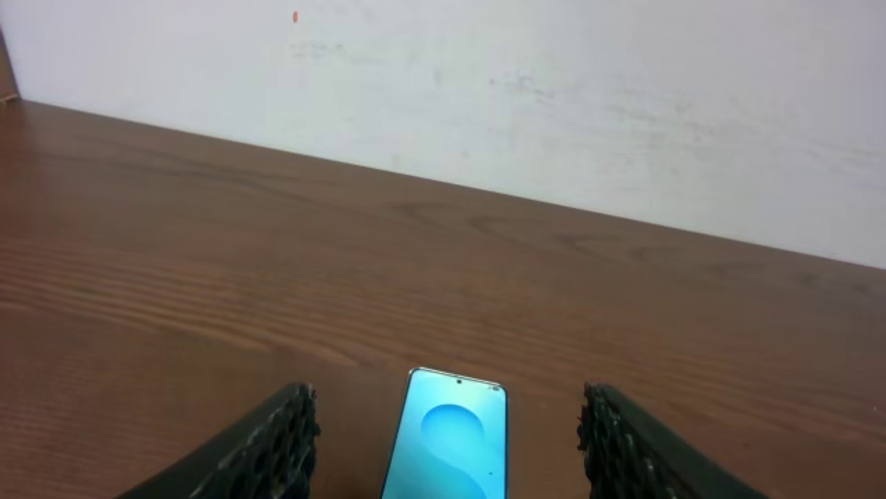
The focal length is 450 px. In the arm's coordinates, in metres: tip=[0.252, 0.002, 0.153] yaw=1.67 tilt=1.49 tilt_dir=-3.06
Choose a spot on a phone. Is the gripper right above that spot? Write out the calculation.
Phone: at (447, 465)
Spot straight below the gripper: below the picture
Offset right in the picture ≈ 0.033 m
Offset up in the picture ≈ 0.089 m
Picture right, in the arm's axes = (cos(yaw), sin(yaw)) = (cos(1.67), sin(1.67)) = (-0.099, 0.995)
Picture up, in the arm's axes = (-sin(yaw), cos(yaw)) = (-0.995, -0.099)
Move = offset right × picture right + offset up × picture up = 0.033 × (-0.099, 0.995) + 0.089 × (-0.995, -0.099) = (-0.092, 0.024) m
Target = tip + move = (0.252, 0.002) + (-0.092, 0.024) = (0.160, 0.026) m
Distance to move = √((-0.092)² + 0.024²) = 0.095 m
Lined up (within 0.02 m)? 0.095 ≥ 0.02, so no
